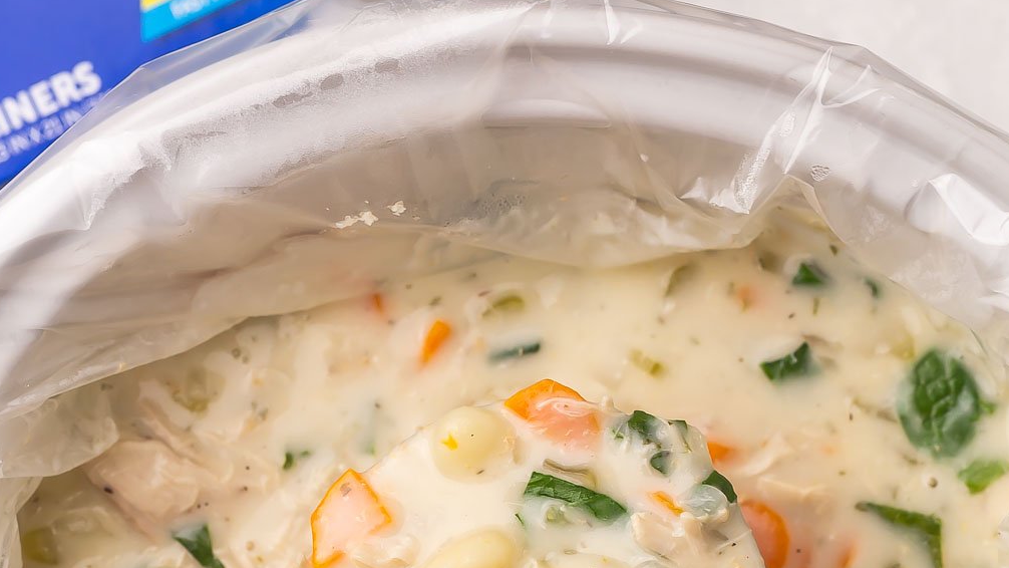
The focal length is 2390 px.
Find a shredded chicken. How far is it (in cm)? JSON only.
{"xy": [147, 484], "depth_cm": 53.8}
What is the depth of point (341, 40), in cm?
49.8
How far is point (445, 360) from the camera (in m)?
0.540
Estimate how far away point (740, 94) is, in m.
0.493
